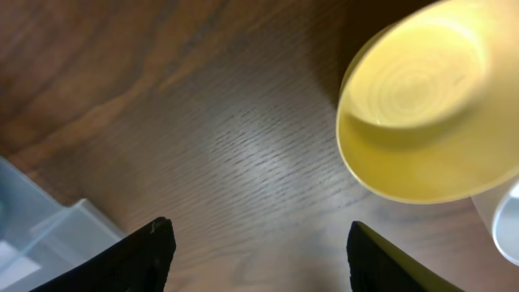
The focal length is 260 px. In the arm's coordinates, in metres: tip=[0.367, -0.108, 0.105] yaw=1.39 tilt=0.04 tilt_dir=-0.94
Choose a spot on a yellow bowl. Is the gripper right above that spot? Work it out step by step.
Yellow bowl: pixel (433, 159)
Spot straight below the gripper: (262, 122)
Offset right in the image ≈ 0.121 m
Offset up in the image ≈ -0.018 m
Image right, in the arm's axes = (cos(yaw), sin(yaw)) = (cos(1.39), sin(1.39)) = (0.180, 0.984)
Image up, in the arm's axes = (-sin(yaw), cos(yaw)) = (-0.984, 0.180)
Move = offset right × image right + offset up × image up = 0.121 × (0.180, 0.984) + (-0.018) × (-0.984, 0.180) = (0.039, 0.116) m
Goal = tip + move = (0.367, -0.108) + (0.039, 0.116) = (0.406, 0.008) m
Distance to move = √(0.039² + 0.116²) = 0.122 m
Lined up (within 0.02 m)? 0.122 ≥ 0.02, so no
